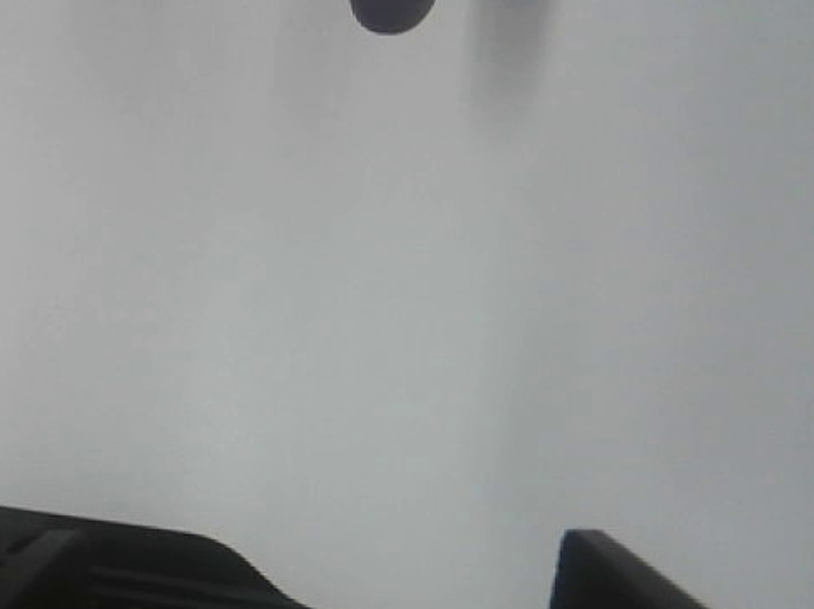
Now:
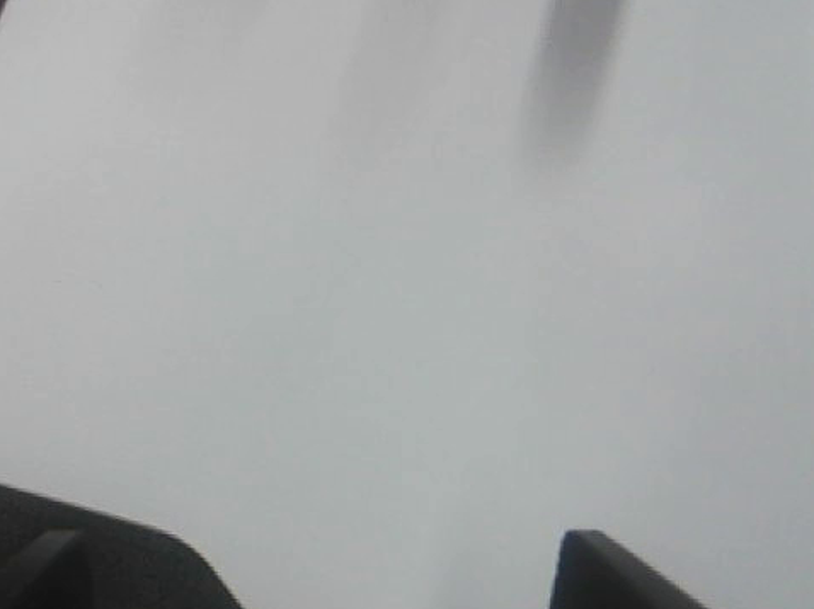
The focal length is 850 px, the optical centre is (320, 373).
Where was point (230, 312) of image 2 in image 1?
[213, 320]
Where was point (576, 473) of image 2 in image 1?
[558, 432]
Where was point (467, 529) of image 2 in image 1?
[463, 497]
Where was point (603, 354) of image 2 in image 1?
[575, 311]
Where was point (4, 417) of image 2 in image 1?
[31, 451]
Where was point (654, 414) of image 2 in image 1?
[628, 364]
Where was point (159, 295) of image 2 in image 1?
[143, 313]
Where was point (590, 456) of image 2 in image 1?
[569, 414]
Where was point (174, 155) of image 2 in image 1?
[126, 162]
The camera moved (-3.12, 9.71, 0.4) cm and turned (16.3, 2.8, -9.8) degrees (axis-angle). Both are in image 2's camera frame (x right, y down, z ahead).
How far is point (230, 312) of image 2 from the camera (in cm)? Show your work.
Same point in image 1: (213, 320)
Lens distortion: small
With the camera's turn undone = (213, 320) rotated by (-16.3, -2.8, 9.8) degrees = (158, 542)
Disparity in y = 542 − 312 = 230 px
Pixels from centre = 542 − 373 = 169 px
Depth = (focal length × move down − pixels from centre × move ahead) ÷ disparity = (850 × 9.71 − 169 × 0.4) ÷ 230 = (8253.5 − 67.6) ÷ 230 = 8185.9 ÷ 230 = 35.6 cm
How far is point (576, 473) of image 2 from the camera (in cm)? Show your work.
Same point in image 1: (558, 432)
Lens distortion: small
With the camera's turn undone = (558, 432) rotated by (-16.3, -2.8, 9.8) degrees = (493, 723)
Disparity in y = 723 − 473 = 250 px
Pixels from centre = 723 − 373 = 350 px
Depth = (focal length × move down − pixels from centre × move ahead) ÷ disparity = (850 × 9.71 − 350 × 0.4) ÷ 250 = (8253.5 − 140) ÷ 250 = 8113.5 ÷ 250 = 32.5 cm
